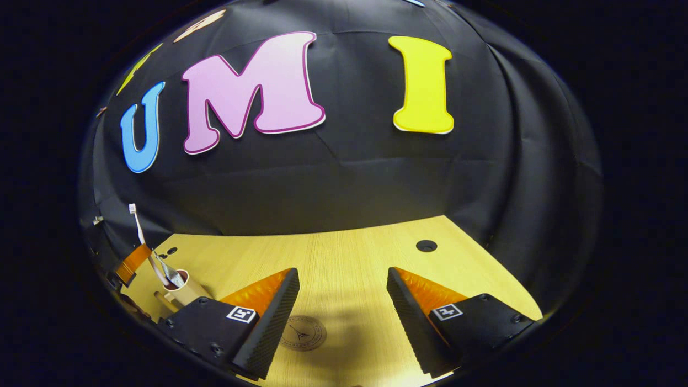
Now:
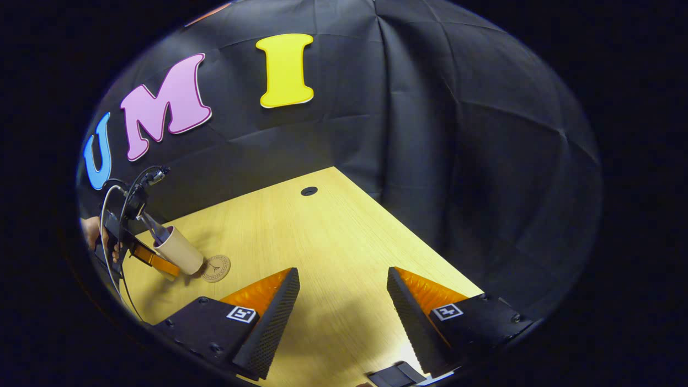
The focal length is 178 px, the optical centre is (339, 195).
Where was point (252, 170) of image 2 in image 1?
[359, 206]
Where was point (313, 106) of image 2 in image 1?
[448, 140]
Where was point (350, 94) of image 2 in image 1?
[483, 133]
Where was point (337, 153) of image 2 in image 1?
[453, 201]
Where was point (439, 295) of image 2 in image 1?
on the gripper
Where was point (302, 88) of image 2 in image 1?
[443, 114]
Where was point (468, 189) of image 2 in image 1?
[561, 252]
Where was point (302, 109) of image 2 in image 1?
[435, 141]
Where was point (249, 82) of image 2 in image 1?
[380, 88]
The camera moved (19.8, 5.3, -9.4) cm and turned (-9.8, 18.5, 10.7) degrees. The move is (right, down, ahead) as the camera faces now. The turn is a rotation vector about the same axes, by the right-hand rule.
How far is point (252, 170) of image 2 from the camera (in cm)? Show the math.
In image 1: (359, 206)
Lens distortion: too large to triangulate
Depth by eye ≈ 55.8 cm
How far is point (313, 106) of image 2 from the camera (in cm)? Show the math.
In image 1: (448, 140)
Lens distortion: too large to triangulate
Depth by eye ≈ 49.6 cm
